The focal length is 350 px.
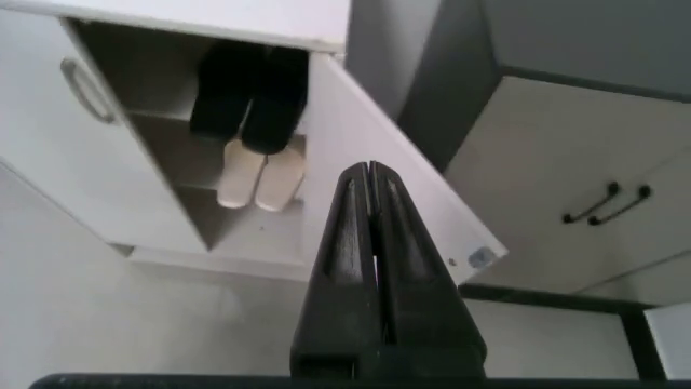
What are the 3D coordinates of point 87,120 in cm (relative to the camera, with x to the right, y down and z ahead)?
(-37.8, -10.8, 52.4)

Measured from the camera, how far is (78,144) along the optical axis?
579 mm

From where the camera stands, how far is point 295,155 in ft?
2.423

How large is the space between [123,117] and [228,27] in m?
0.251

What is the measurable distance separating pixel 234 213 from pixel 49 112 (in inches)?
21.43

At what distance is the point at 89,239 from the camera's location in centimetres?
106.9

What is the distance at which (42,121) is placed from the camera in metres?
0.535

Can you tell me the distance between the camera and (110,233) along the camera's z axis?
0.917 meters

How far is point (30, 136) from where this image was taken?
0.571 metres

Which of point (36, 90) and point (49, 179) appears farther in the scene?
point (49, 179)

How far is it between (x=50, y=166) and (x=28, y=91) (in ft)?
0.748

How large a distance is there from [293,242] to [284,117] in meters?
0.539

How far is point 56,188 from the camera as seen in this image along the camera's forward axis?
0.723 meters

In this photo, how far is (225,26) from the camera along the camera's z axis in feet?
1.247

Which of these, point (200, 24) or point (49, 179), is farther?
point (49, 179)

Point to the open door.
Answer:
[417, 188]

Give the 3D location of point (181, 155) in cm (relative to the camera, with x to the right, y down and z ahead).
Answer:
(-34.3, -8.1, 75.6)
